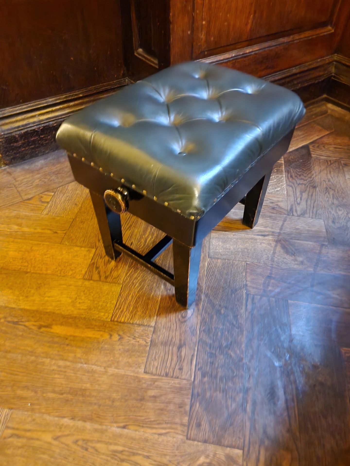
### Looking at this photo, what's the depth of the tufted leather cushion @ <183, 132>?
Approximately 3 feet

### The spot at <42, 62> vs the wooden floorboard @ <221, 358>, which is nearer the lens?
The wooden floorboard @ <221, 358>

### From the camera's point of view, is the spot at <64, 273> or the spot at <82, 73> farther away?
The spot at <82, 73>

### which one closer to camera, the dark wood leg @ <107, 225> or the spot at <59, 230>?
The dark wood leg @ <107, 225>

### Now find how far the tufted leather cushion @ <183, 132> is from the dark wood leg @ <107, 225>.
Approximately 1 foot

### Measure the spot at <59, 230> to the wooden floorboard @ <221, 358>, straight line.
Approximately 2 feet

